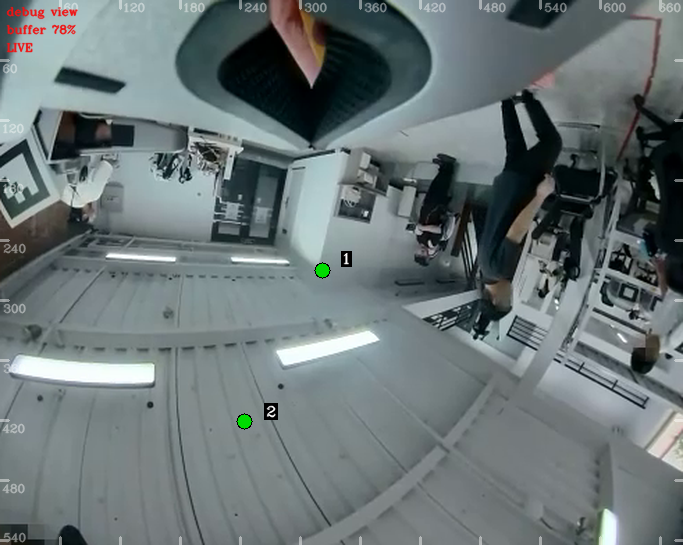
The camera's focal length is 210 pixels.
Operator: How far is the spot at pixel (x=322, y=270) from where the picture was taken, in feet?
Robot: 13.7 feet.
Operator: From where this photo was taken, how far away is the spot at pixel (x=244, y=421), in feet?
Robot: 4.6 feet.
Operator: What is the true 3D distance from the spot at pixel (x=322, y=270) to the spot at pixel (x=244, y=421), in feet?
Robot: 10.1 feet.
